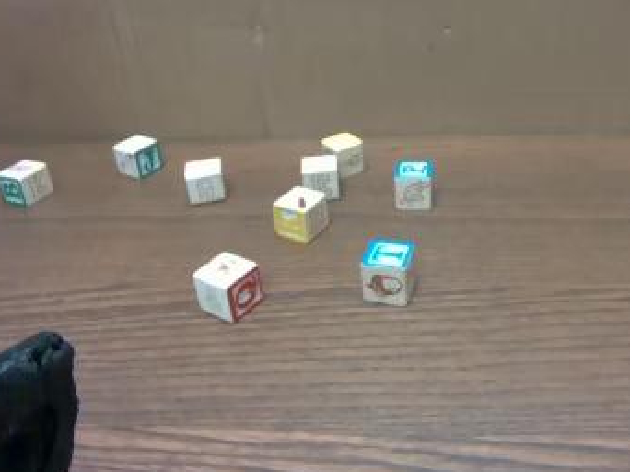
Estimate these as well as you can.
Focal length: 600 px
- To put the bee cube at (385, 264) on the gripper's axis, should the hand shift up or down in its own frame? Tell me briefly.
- Move the gripper down.
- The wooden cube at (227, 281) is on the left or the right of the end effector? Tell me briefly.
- The wooden cube at (227, 281)? left.
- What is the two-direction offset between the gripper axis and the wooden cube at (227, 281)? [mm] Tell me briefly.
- The gripper should go 102 millimeters left and 161 millimeters down.
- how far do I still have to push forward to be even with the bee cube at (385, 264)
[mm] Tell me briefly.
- 247 millimeters along the approach axis.
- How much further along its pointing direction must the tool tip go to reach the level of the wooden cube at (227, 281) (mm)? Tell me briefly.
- Roughly 236 millimeters ahead of the tips.
